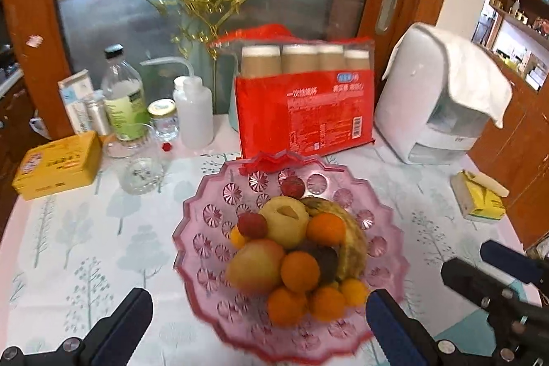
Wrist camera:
1. If the photo is rotated 90 degrees clockwise, which ends up farther left: the white appliance seen at (436, 103) or the red-yellow apple seen at (254, 265)?
the red-yellow apple
2. Which way should I push the yellow apple seen at (285, 220) to get it closer to the squeeze bottle seen at (193, 112): left or right, from the camera's view?
left
3. From the camera's viewpoint, on which side of the white appliance seen at (436, 103) is the red-yellow apple seen at (254, 265) located: right or left?
left
4. Suppose both were swapped for identical balls at the same spots. Which ball would appear tinier, the red-yellow apple seen at (254, 265) or the squeeze bottle seen at (193, 112)?
the squeeze bottle
5. A curtain drawn across the picture starting from the left side would cover which first, the red-yellow apple seen at (254, 265) or the spotted banana seen at (353, 245)?
the red-yellow apple
